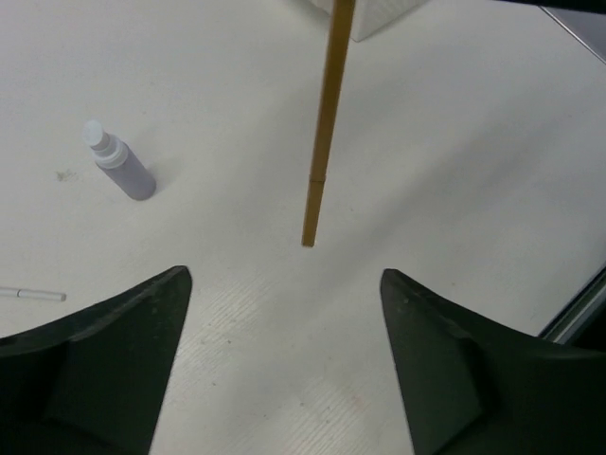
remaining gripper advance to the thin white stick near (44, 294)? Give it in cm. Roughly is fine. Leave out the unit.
9
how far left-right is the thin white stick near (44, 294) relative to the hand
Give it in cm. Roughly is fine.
24 left
